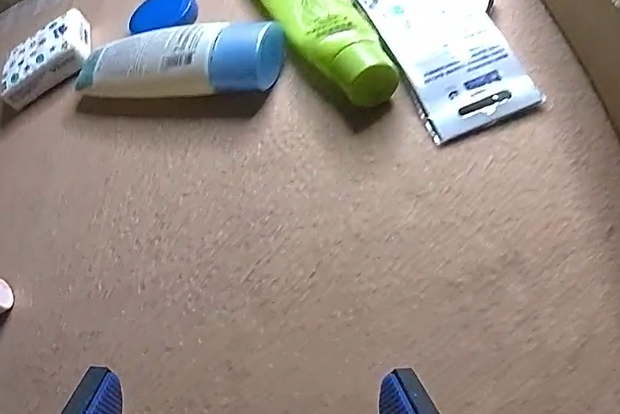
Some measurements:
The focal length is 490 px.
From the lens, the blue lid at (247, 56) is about 9.4 inches away.
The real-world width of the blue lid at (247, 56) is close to 1.5 inches.
